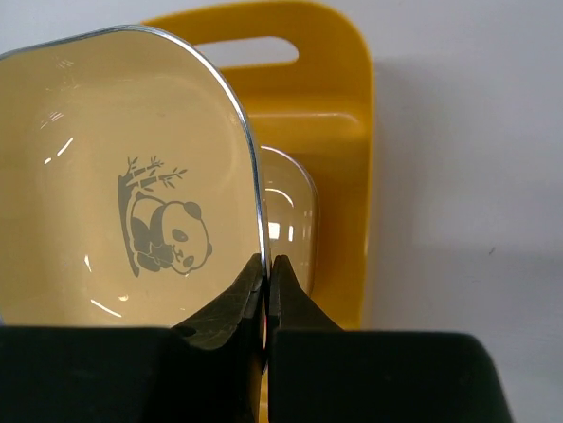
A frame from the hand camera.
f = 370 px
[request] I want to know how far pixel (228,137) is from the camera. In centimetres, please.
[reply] 16.0
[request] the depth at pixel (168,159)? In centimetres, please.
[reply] 17.3
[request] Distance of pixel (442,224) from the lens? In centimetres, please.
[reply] 27.3
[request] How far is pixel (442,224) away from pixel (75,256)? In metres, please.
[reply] 0.241
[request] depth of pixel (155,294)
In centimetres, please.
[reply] 18.4
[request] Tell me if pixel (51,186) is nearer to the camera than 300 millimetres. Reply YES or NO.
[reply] YES
